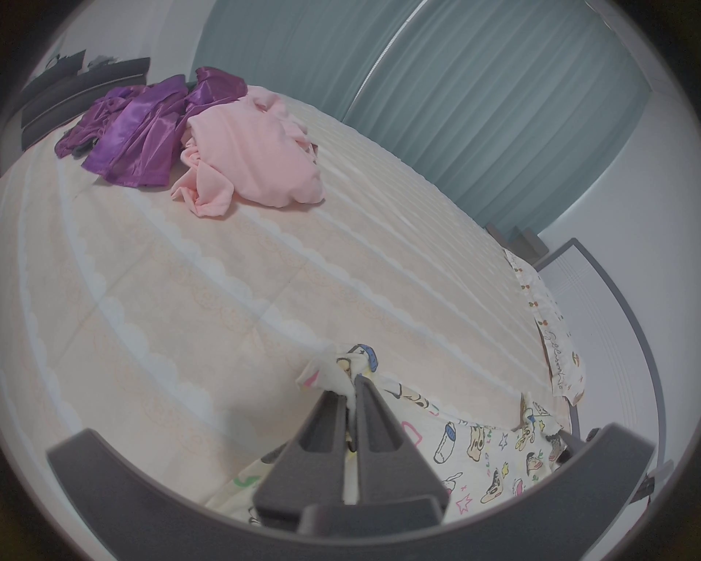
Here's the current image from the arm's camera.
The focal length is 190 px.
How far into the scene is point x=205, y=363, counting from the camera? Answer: Approximately 9.4 cm.
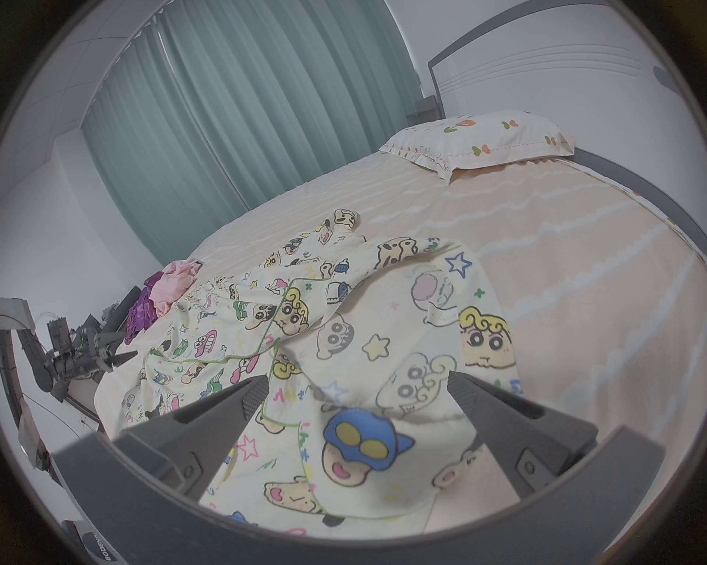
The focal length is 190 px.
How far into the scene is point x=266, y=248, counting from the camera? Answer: Approximately 43.4 cm.
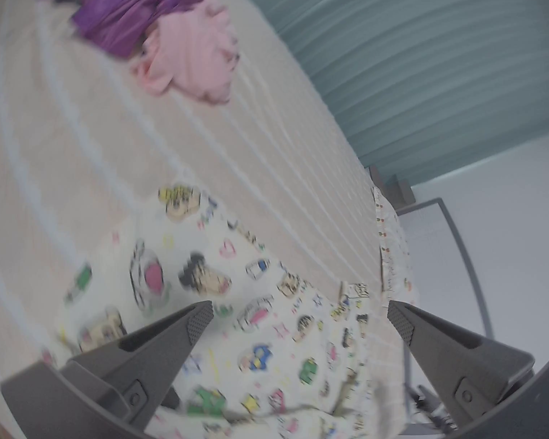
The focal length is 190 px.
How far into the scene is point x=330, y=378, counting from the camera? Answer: Approximately 28.2 cm.
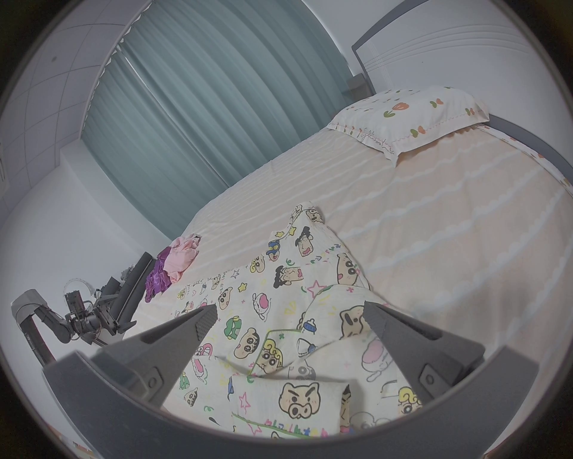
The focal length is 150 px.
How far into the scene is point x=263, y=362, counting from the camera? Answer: Approximately 16.4 cm.
